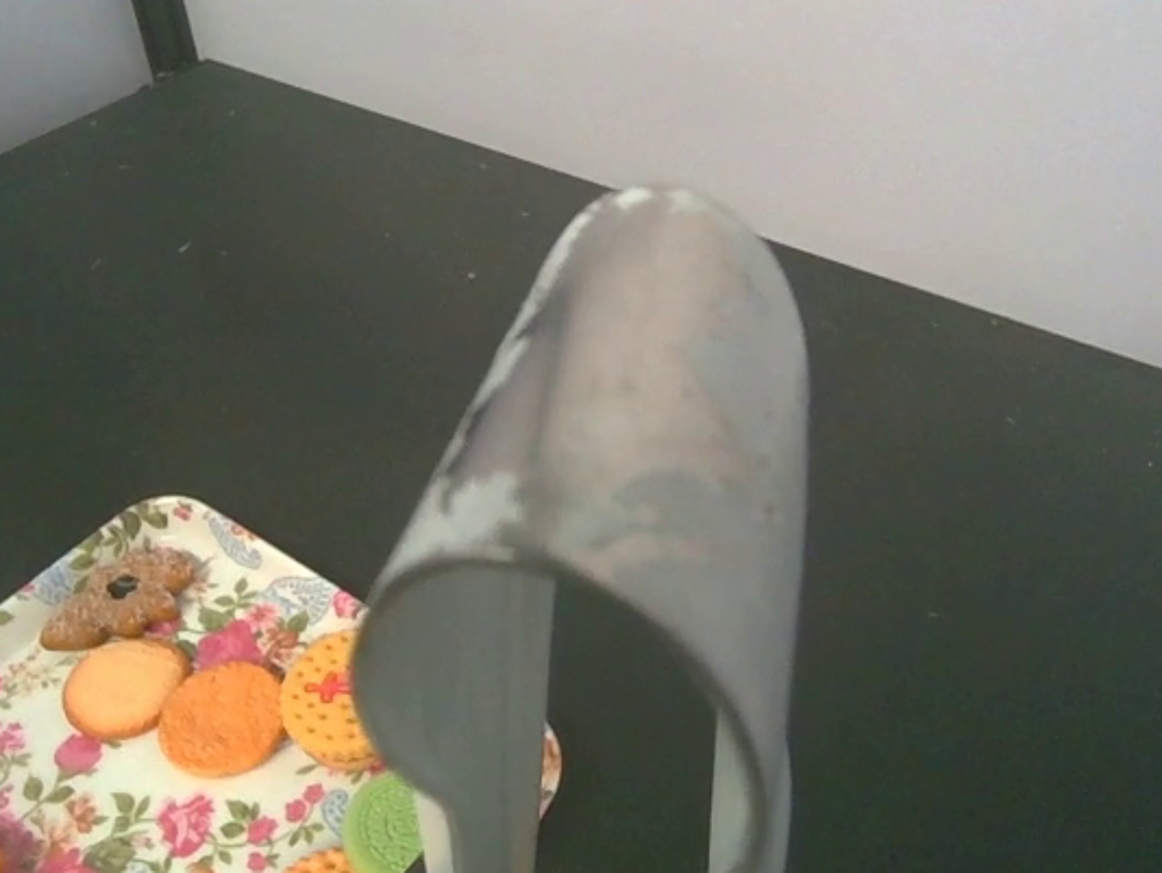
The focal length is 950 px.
If you push the orange cookie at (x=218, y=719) toward the centre of the photo, on which side of it are you, right or left? Format: JSON

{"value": "left"}

Suppose a sheet of paper hides the photo's right half. Would most of the orange cookie be hidden? Format: JSON

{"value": "no"}

